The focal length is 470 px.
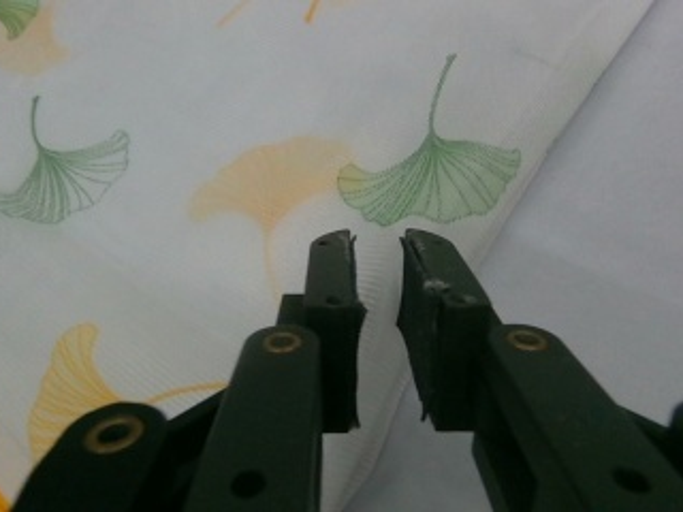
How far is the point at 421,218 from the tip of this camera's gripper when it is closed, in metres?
0.025

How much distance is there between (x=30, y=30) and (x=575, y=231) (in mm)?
223

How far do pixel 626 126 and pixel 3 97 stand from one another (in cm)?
22.2

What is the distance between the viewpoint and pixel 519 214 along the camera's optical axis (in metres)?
0.127

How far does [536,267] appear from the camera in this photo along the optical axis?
0.121 metres

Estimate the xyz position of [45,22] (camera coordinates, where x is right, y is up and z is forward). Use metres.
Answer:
(-0.123, 0.098, 0.195)

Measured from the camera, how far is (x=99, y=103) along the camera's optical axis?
6.76 inches

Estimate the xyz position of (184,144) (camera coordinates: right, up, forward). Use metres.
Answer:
(-0.053, 0.038, 0.158)

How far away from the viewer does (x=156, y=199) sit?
0.152 metres

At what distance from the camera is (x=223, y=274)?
138mm

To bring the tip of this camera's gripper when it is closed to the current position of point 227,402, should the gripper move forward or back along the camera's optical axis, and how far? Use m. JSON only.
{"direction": "back", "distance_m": 0.052}

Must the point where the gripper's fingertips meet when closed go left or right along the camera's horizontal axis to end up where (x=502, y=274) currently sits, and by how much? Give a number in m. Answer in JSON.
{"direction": "right", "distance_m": 0.032}

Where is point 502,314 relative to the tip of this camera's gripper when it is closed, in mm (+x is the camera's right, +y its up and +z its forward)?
(30, -9, 7)

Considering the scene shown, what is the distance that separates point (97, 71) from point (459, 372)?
0.177 metres

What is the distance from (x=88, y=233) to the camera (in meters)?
0.152

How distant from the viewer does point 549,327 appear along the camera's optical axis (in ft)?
0.379

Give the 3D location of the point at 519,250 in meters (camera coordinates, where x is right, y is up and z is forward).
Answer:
(0.048, 0.001, 0.124)

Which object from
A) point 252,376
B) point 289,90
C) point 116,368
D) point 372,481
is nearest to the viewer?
point 252,376

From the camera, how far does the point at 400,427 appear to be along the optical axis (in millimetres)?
106

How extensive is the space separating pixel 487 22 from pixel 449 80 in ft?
0.086

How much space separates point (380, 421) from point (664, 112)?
117 mm

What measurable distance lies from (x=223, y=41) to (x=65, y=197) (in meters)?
0.079

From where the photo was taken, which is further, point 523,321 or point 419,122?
point 419,122

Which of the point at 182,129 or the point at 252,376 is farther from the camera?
the point at 182,129

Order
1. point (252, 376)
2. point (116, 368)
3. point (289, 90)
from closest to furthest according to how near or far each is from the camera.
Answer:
point (252, 376)
point (116, 368)
point (289, 90)

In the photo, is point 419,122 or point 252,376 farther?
point 419,122

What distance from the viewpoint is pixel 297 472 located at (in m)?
0.050
